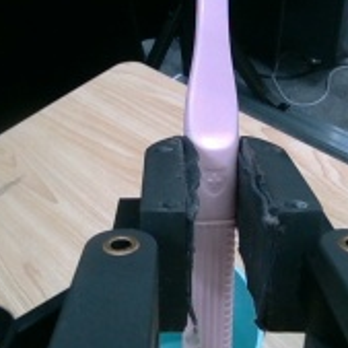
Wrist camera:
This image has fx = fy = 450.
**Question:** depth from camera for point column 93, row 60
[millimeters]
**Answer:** 1147 mm.

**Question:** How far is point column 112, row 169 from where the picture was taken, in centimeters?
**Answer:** 41.7 cm.

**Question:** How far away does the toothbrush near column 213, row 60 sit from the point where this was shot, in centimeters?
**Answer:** 8.9 cm.

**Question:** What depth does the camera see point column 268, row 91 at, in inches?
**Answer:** 58.8 in.

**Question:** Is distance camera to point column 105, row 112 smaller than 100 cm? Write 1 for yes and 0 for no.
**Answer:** 1

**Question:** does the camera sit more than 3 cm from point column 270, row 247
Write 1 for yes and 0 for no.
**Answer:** 1

